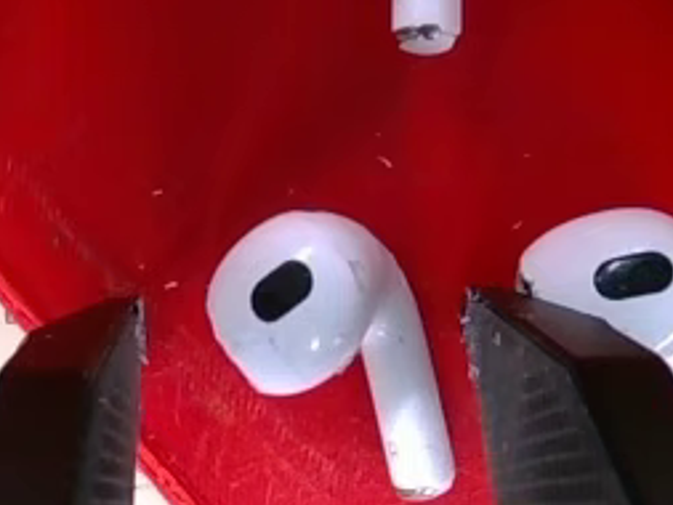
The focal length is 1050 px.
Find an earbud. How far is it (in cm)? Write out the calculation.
Position in the image: (307, 293)
Edges: (241, 239), (452, 450)
Size in the image = √((452 − 241)² + (450 − 239)²) = 298 px
Actual size ≈ 3.2 cm
Depth = focal length × actual size ÷ size in the image = 1050 × 3.2 ÷ 298 = 11.3 cm
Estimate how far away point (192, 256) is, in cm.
11.3
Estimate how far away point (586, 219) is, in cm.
11.2
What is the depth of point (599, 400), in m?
0.072
